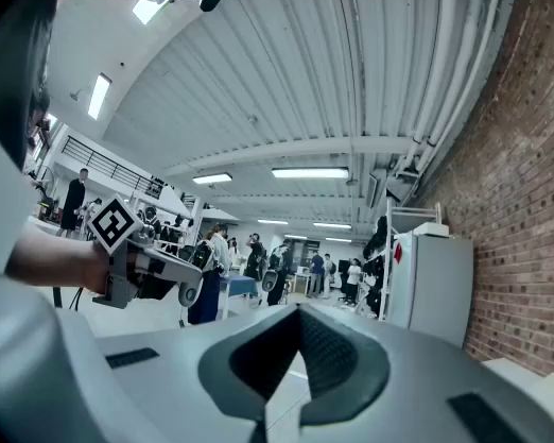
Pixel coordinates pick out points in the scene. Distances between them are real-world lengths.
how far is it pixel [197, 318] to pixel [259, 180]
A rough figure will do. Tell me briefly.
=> The real-world distance between pixel [197, 318] and pixel [259, 180] is approximately 312cm.
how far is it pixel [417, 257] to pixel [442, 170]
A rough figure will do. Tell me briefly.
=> The real-world distance between pixel [417, 257] and pixel [442, 170] is approximately 139cm.
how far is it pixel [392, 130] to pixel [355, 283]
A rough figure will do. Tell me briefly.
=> The real-world distance between pixel [392, 130] and pixel [355, 283] is approximately 470cm.
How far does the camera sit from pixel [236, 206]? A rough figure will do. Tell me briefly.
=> Measured from the camera, pixel [236, 206] is 522cm away.
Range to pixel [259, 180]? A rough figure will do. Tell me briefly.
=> The range from the camera to pixel [259, 180] is 391cm.
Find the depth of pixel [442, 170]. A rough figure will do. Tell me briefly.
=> In camera coordinates, pixel [442, 170] has a depth of 126cm.
